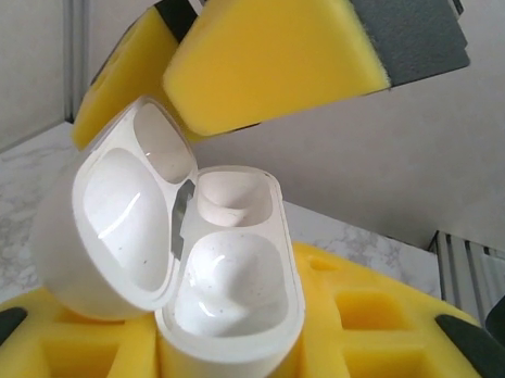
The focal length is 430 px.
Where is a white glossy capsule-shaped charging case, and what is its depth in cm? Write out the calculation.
Location: (139, 234)
Edges: (76, 161), (291, 347)
Apparent span = √((291 - 76)² + (347 - 161)²) = 284 px
Real span ≈ 3.7 cm
Depth = focal length · real span / apparent span = 430 · 3.7 / 284 = 5.6 cm
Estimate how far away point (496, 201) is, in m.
0.659
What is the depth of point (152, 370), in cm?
5.2
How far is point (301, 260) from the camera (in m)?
0.073
